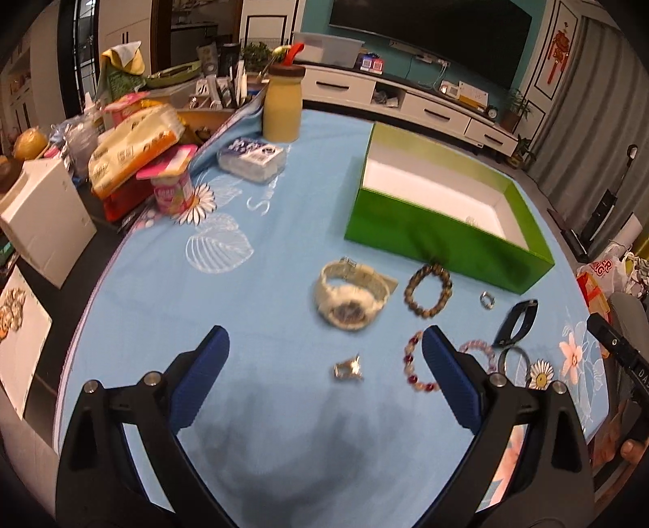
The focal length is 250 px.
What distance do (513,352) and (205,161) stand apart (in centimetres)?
47.6

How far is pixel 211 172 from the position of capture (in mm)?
321

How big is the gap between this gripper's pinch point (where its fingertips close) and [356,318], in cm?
7.9

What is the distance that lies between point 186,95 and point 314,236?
14.98 inches

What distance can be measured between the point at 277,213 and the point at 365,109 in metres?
1.746

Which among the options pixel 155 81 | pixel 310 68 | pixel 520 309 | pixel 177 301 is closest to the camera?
pixel 177 301

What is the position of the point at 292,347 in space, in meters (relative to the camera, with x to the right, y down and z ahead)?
(-0.026, 0.074, 0.197)

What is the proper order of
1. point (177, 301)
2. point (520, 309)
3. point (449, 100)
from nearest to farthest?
point (177, 301) < point (520, 309) < point (449, 100)

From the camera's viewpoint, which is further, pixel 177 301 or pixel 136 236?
pixel 136 236

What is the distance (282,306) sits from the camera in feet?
0.718

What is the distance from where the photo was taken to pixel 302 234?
0.905 ft

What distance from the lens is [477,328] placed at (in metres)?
0.233

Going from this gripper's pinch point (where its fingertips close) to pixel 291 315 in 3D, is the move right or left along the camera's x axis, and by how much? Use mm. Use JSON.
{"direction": "left", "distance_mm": 29}

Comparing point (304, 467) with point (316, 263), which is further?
point (316, 263)

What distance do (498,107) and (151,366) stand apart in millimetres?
2793

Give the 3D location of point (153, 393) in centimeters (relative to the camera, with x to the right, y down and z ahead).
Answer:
(-5.3, 4.2, 5.5)

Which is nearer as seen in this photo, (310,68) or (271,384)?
(271,384)

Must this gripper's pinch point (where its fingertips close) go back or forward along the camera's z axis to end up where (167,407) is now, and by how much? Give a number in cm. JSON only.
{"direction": "back", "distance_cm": 7.6}

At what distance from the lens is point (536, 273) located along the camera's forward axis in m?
0.237

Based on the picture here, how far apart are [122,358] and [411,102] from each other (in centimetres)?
206.5

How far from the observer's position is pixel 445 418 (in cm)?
17.0

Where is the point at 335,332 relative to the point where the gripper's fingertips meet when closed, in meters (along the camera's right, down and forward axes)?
(0.010, 0.030, 0.081)

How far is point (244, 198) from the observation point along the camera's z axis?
0.299 meters

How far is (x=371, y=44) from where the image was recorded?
56.36 inches

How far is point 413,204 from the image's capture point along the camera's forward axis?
0.223 metres

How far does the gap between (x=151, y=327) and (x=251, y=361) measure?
100 millimetres

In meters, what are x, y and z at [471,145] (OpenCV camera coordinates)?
(1.321, -1.002, 1.788)
